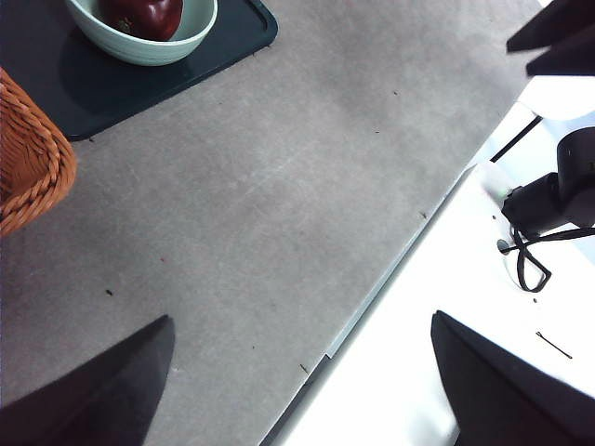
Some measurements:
Query: Is it a move to the right to line the TCP up with the wicker basket near (38,162)? Yes or no?
Result: no
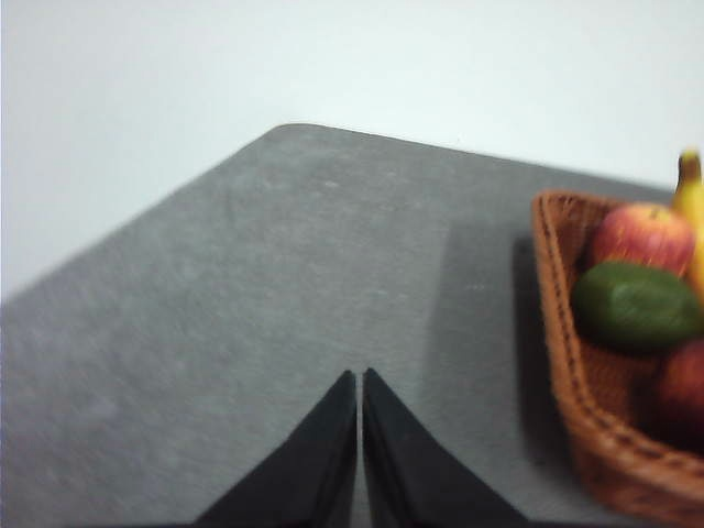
Query: Is it a move to the right to line the TCP up with the banana near (688,200)? Yes or no?
Result: yes
